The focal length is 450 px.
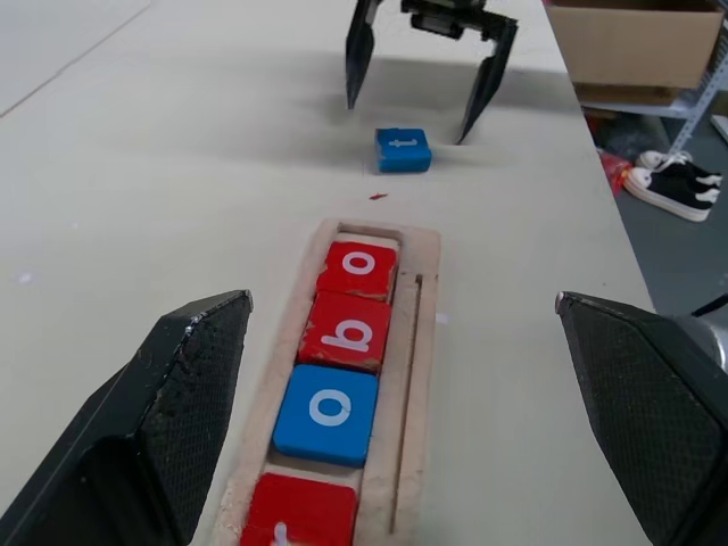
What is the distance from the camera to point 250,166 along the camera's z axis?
0.258m

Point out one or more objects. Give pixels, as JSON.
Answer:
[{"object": "cardboard box", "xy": [637, 51]}]

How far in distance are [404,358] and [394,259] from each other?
4.7 centimetres

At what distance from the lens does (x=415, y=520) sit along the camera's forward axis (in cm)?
13.4

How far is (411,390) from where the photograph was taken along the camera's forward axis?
6.40 inches

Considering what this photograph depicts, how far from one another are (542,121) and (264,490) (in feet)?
0.956

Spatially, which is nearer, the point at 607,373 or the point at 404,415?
the point at 607,373

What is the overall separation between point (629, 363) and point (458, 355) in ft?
0.344

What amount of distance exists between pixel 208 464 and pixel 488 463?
10.4cm

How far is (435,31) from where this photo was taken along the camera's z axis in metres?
0.264

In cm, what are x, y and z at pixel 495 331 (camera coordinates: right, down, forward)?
(5.6, 2.3, 18.7)

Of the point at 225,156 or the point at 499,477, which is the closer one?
the point at 499,477

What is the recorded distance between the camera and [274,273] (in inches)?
8.07

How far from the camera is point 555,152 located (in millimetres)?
283

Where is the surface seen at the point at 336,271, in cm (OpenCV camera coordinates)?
(-1.1, -0.2, 19.2)

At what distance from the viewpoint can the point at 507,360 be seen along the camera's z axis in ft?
0.582

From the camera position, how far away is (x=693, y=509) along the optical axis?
61 millimetres

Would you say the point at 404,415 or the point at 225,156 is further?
the point at 225,156
